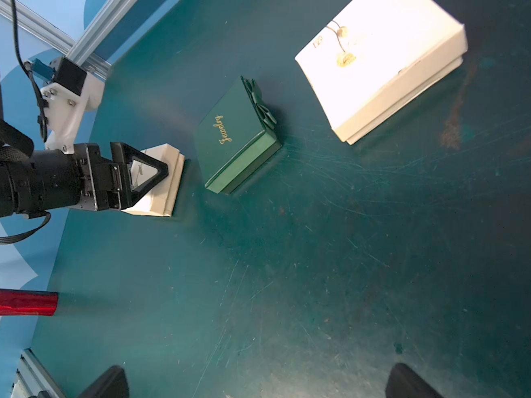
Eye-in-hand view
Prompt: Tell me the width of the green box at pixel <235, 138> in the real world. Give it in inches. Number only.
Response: 3.4

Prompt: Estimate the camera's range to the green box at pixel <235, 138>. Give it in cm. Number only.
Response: 26.9

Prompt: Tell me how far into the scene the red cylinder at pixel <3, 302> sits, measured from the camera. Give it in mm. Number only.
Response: 518

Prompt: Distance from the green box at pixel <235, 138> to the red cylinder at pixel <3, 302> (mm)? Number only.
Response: 560

